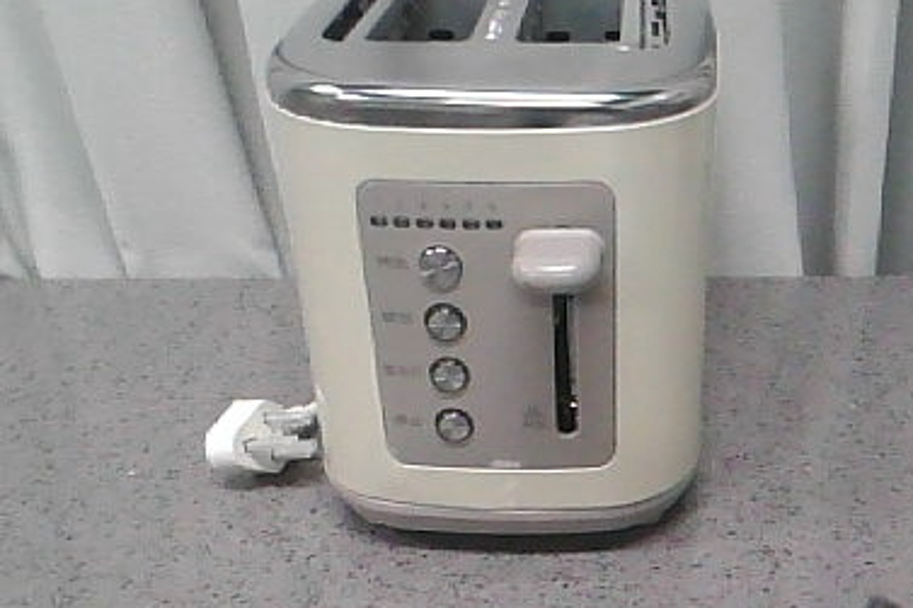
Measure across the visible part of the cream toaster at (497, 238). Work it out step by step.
Physical size ≈ 14.0 cm
Edge pixels: (291, 238), (705, 238)
Apparent size = 705 - 291 = 414 px
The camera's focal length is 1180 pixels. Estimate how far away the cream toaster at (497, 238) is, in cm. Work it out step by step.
Distance = focal length * physical size / apparent size = 1180 * 14.0 / 414 = 39.9 cm
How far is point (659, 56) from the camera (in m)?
0.39
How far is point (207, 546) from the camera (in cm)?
46.8
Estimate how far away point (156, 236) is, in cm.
66.1
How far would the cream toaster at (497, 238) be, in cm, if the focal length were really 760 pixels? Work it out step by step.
Distance = focal length * physical size / apparent size = 760 * 14.0 / 414 = 25.7 cm
